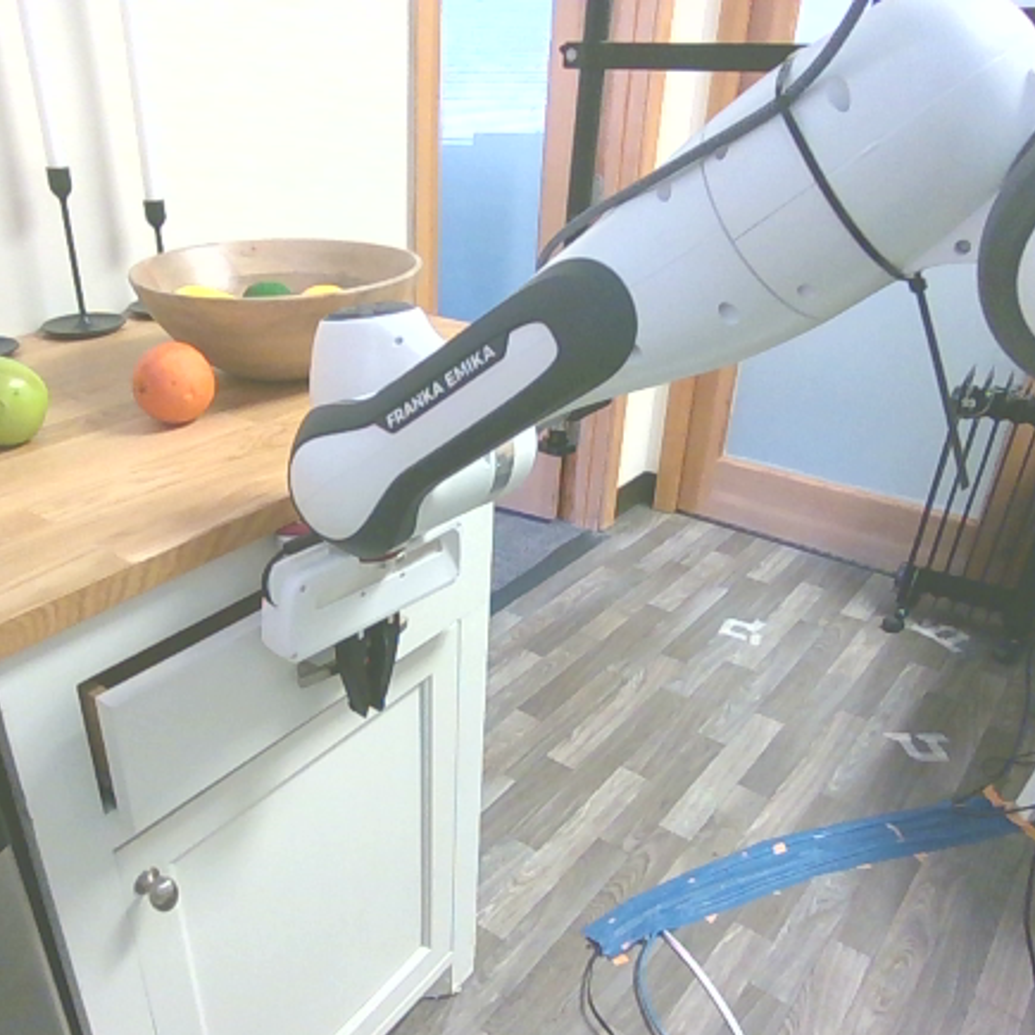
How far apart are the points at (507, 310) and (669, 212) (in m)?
0.086
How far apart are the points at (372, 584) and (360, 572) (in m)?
0.017
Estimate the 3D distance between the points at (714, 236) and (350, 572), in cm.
38.1
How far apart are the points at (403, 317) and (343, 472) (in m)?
0.151
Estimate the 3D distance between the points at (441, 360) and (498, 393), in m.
0.039
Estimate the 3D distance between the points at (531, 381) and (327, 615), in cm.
30.8
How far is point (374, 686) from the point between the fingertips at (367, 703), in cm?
2.1
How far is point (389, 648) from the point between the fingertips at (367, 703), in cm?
5.9
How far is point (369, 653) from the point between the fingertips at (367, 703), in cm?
6.3
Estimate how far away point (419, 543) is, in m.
0.767
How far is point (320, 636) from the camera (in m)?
0.724
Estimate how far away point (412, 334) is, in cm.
63.5
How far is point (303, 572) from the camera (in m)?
0.689
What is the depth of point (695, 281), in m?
0.432
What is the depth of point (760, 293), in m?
0.426
